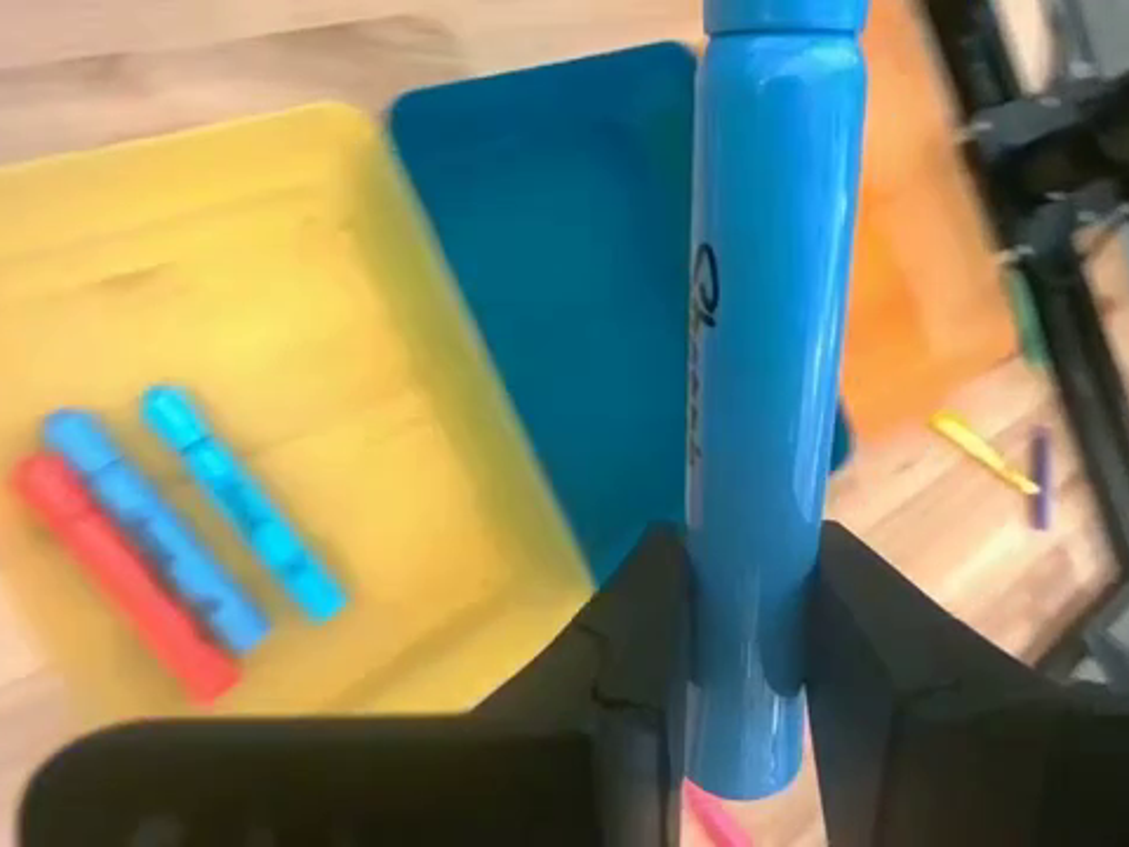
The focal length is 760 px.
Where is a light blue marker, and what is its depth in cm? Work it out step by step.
Pixel: (177, 422)
Opposite edges: (151, 389), (332, 614)
Size in pixels = sqrt((332 - 151)^2 + (614 - 389)^2) = 289 px
Physical size: about 12.4 cm
Depth = focal length * physical size / size in pixels = 760 * 12.4 / 289 = 32.6 cm
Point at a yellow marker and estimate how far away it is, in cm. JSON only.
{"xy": [944, 422], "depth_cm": 58.6}
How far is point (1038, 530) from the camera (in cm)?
63.7
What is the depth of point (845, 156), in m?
0.075
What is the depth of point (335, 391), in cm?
36.6
